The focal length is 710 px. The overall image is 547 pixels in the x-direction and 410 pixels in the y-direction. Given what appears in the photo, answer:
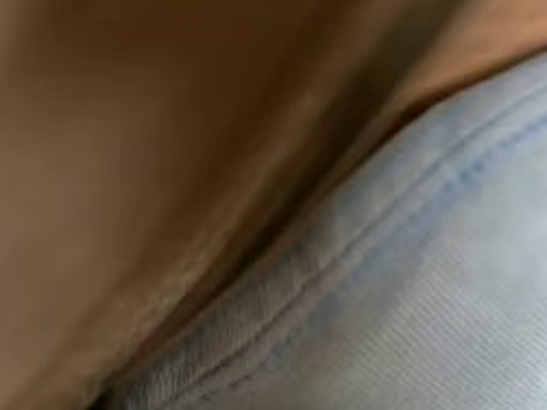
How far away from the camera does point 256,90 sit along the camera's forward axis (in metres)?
0.134

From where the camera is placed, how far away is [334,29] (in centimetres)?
13.2

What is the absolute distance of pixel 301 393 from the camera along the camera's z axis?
0.131 meters

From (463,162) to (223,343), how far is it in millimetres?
53

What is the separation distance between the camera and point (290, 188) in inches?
5.28

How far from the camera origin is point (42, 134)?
13.8 cm

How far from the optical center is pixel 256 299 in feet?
0.436

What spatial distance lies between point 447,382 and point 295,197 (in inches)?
1.63

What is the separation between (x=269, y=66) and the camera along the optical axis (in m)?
0.134

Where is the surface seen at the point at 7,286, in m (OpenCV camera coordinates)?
(-0.053, 0.017, 0.136)

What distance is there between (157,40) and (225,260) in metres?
0.045

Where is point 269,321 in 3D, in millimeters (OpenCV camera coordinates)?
(-1, 21, 131)

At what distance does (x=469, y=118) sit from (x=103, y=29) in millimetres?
70

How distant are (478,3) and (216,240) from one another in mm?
63

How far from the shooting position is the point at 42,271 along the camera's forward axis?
136 mm

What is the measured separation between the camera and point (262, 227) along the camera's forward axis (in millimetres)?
134

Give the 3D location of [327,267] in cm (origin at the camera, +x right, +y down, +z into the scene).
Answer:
(0.9, 1.1, 13.2)

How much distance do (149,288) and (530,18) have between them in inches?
3.31
